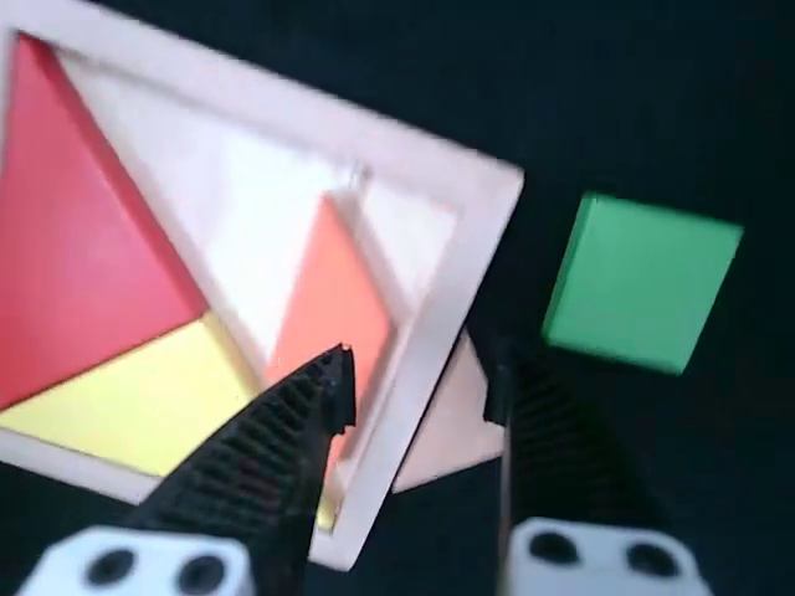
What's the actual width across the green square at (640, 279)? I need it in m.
Maybe 0.037 m.
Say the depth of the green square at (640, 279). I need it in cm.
Approximately 13.5 cm.
